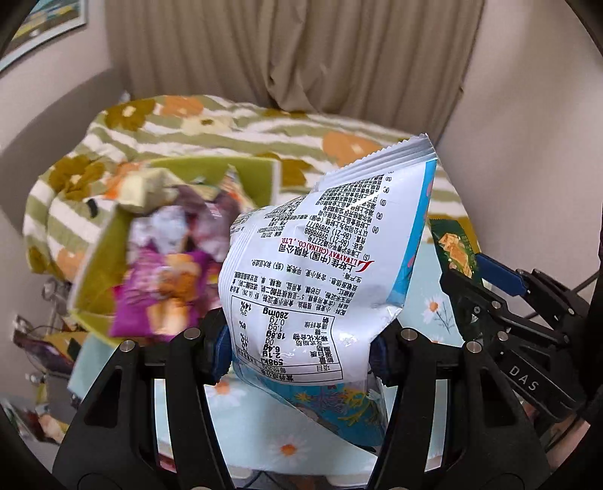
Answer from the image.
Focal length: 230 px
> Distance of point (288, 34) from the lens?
It's 81.3 cm away.
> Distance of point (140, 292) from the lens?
It's 20.5 cm away.
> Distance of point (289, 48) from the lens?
It's 86.1 cm away.
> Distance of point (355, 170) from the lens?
It's 8.9 cm away.
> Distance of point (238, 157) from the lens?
It's 37.6 cm away.
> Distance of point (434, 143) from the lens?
It's 125.6 cm away.
